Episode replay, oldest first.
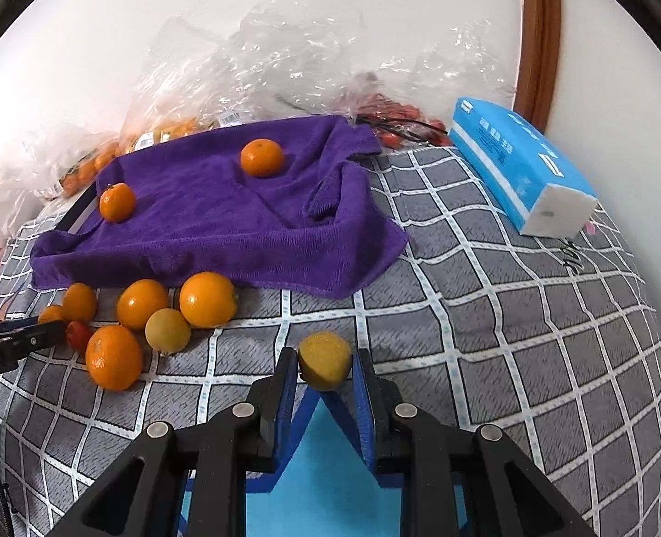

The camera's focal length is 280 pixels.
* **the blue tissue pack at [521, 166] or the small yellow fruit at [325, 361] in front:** The small yellow fruit.
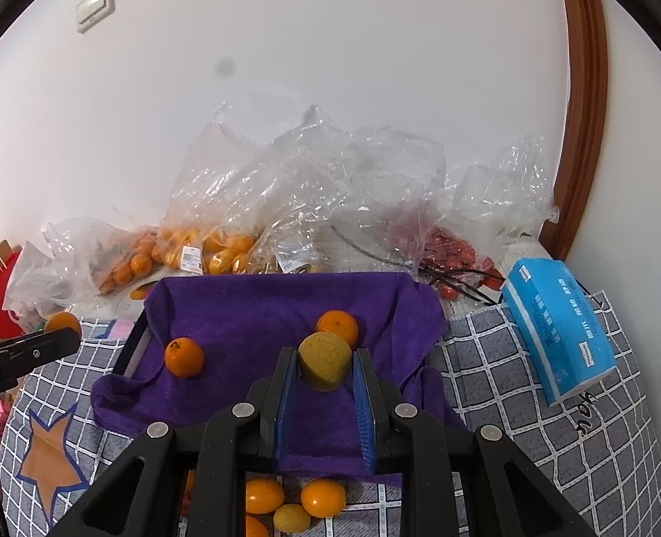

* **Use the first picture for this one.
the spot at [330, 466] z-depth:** 10.2 centimeters.
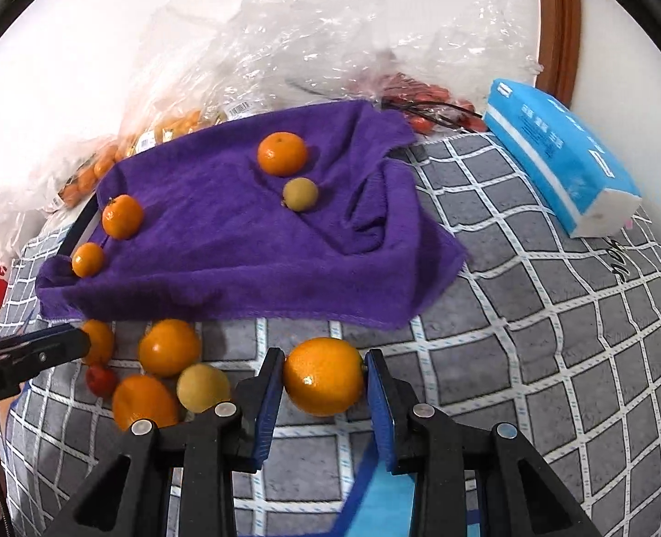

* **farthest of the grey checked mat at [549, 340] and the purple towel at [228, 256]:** The purple towel.
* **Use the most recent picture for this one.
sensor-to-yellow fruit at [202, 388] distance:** 11.8 centimeters.
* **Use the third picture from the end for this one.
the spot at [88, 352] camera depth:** 11.6 centimeters.
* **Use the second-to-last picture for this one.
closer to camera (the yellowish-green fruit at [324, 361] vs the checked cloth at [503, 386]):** The yellowish-green fruit.
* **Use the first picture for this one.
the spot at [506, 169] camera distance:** 19.0 centimeters.
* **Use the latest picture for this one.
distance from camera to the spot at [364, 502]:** 9.1 centimeters.
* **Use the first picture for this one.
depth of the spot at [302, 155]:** 26.7 centimeters.
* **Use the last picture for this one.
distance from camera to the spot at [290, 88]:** 26.3 centimeters.
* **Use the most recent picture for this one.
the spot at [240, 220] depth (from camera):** 20.4 centimeters.
